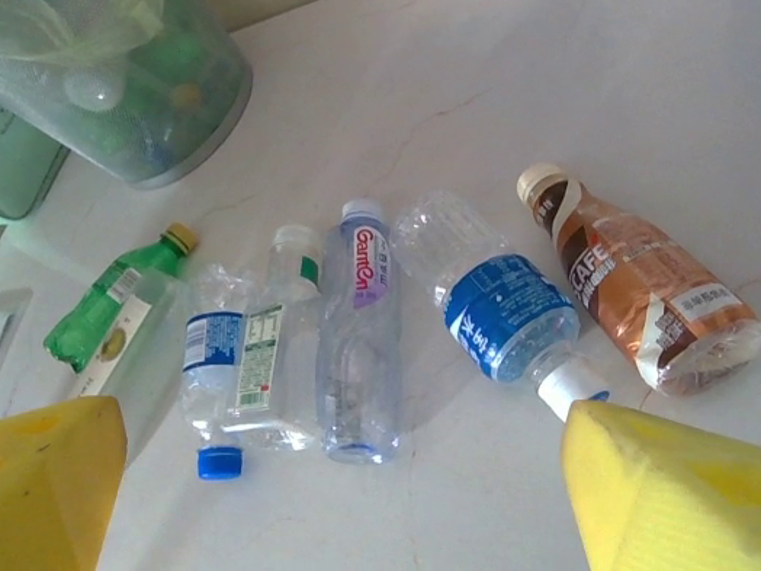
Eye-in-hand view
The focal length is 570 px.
To make space for a caption beside the blue-labelled bottle located at column 507, row 311, away from the green bottle located at column 114, row 304, should the image be padded on the right or left edge?
Right.
If the arm must approach the green bottle located at column 114, row 304 from the side without crossing over the brown bottle located at column 636, row 279 in the image, should it come from the left or right?
Left.
When swapping the brown bottle located at column 636, row 279 and the blue-labelled bottle located at column 507, row 311, which object travels toward the right of the frame: the blue-labelled bottle located at column 507, row 311 or the brown bottle located at column 636, row 279?
The blue-labelled bottle.
If both were identical tools, which would look smaller to this wrist camera, the brown bottle located at column 636, row 279 or the green bottle located at column 114, row 304?
The green bottle.
With one ping from a sonar on the camera, would it pick up the echo off the green bottle located at column 114, row 304 after the one off the blue-labelled bottle located at column 507, row 311?
Yes.
